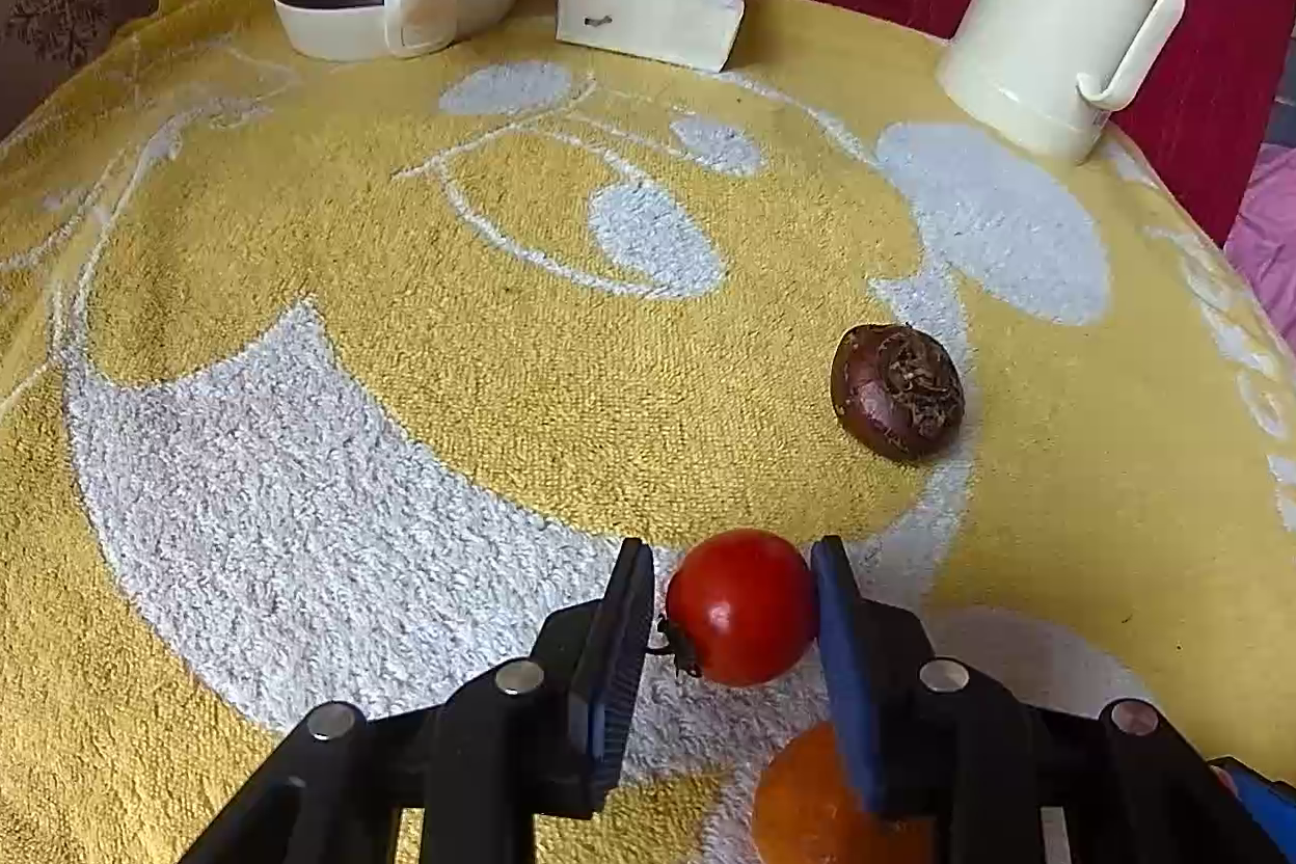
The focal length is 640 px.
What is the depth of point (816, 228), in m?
0.234
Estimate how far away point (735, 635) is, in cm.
11.1
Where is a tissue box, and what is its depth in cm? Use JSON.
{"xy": [676, 14], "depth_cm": 28.0}
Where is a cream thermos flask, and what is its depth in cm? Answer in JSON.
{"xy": [1069, 19], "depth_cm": 29.7}
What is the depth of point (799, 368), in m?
0.192
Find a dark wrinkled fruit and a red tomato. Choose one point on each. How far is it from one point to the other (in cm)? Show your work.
Dark wrinkled fruit: at (895, 388), depth ≈ 16.8 cm
Red tomato: at (739, 623), depth ≈ 11.1 cm
Gap across the image ≈ 6.1 cm
Depth gap = 16.8 - 11.1 = 5.7 cm
Distance = sqrt(gap across the image^2 + depth gap^2) = sqrt(6.1^2 + 5.7^2) = 8.3 cm
